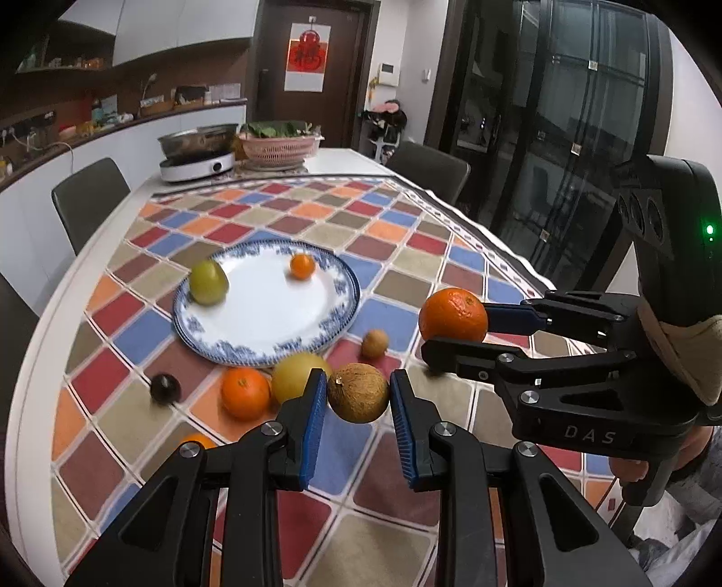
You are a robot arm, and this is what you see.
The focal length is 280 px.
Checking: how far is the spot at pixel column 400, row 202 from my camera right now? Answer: Its depth is about 24.1 in.
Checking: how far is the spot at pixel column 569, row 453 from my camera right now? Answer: Its depth is about 7.5 in.
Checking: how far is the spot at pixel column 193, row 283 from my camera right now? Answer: Its depth is about 10.2 in.
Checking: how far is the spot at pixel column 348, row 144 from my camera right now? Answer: Its depth is about 84.6 in.
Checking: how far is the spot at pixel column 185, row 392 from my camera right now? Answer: Its depth is about 8.0 in.
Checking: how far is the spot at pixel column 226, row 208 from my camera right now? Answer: Its depth is about 19.5 in.
